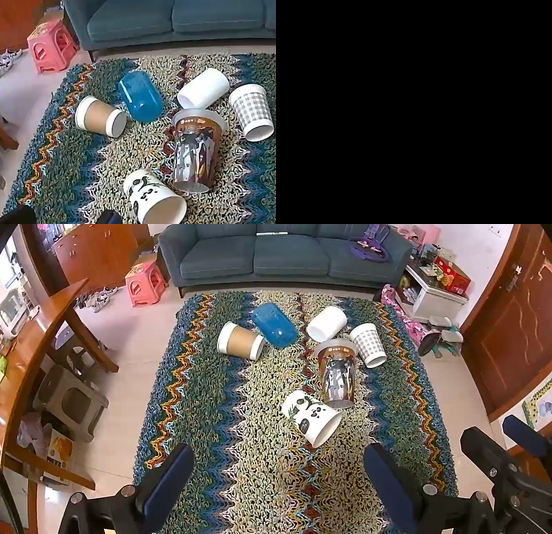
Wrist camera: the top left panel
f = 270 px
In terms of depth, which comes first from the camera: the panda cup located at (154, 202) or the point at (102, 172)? The panda cup located at (154, 202).
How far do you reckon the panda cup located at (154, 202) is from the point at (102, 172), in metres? 0.172m.
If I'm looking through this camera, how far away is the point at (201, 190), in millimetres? 376mm.
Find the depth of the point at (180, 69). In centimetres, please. 61.5cm.
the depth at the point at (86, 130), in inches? 21.7in.
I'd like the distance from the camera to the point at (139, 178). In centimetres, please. 37.3cm.
